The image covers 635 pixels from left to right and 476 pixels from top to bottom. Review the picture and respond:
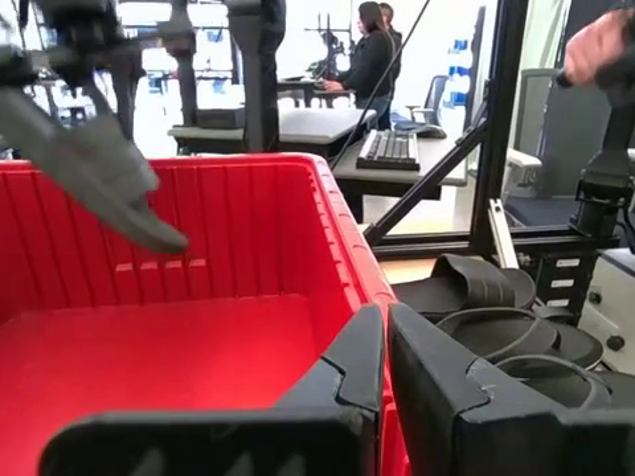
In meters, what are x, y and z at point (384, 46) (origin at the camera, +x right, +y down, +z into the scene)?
(0.533, -1.508, 3.353)

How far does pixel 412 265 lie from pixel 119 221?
1.541 ft

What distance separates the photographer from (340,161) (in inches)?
42.85

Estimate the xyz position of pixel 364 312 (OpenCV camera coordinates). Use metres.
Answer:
(0.011, 0.017, 0.098)

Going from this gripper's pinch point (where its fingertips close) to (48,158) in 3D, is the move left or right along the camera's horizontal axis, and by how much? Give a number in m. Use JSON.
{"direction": "left", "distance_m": 0.240}

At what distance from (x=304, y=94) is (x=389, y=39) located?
0.798 m

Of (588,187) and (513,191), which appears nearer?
(588,187)

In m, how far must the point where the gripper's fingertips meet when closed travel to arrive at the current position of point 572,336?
0.485

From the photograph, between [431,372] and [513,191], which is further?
[513,191]

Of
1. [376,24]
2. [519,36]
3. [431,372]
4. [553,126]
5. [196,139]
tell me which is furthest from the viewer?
[376,24]

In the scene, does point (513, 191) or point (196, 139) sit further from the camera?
point (513, 191)

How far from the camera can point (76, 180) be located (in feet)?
1.220

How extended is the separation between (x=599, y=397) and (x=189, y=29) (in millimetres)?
506

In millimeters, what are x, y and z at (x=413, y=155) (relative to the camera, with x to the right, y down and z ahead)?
(245, -210, 1077)

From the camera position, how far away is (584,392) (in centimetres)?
36.8

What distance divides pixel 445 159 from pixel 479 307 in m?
0.258

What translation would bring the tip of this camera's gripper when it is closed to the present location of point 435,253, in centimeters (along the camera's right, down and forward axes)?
(19.3, 0.7, 63.5)

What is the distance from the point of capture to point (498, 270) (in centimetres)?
57.7

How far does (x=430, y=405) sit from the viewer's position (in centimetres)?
7.0

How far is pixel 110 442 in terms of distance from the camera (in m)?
0.037

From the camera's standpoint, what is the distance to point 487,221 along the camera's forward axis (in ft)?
2.358

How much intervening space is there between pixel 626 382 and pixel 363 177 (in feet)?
2.271

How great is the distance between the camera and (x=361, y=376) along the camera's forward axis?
0.220 feet

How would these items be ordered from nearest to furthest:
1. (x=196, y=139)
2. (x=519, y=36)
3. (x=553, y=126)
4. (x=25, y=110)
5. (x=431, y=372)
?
(x=431, y=372) → (x=25, y=110) → (x=519, y=36) → (x=196, y=139) → (x=553, y=126)

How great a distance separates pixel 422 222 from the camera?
88.9 centimetres

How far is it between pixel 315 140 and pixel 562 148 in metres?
1.466

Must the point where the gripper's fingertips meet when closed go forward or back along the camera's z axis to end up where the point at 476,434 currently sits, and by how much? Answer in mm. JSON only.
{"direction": "back", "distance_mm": 56}
